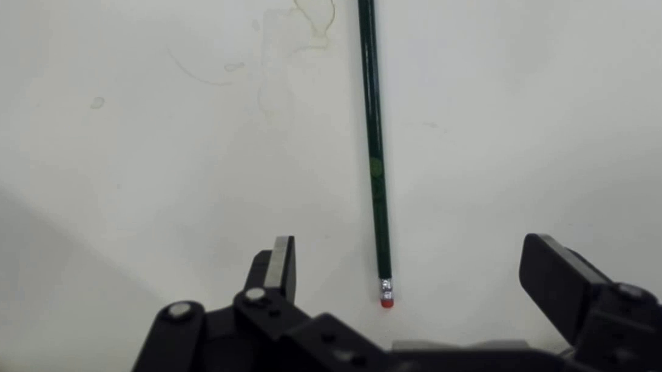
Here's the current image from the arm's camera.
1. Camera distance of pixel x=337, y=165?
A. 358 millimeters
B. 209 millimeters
B.
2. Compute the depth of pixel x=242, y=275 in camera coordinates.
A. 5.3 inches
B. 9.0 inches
B.
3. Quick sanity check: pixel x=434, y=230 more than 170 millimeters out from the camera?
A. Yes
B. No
A.
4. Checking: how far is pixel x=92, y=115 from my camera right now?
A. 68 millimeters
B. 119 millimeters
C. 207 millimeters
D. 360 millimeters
C.
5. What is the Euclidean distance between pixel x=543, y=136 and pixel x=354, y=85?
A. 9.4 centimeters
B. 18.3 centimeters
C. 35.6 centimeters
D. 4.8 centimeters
A.
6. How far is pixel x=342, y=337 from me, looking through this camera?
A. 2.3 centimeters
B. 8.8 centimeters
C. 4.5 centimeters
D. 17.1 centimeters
B.
